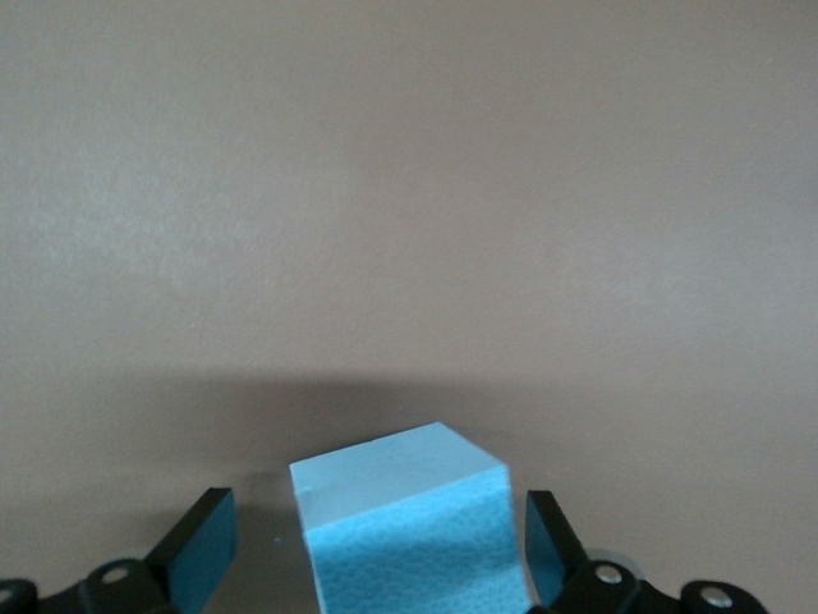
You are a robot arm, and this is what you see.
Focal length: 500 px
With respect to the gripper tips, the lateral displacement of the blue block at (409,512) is ten millimetres to the right.
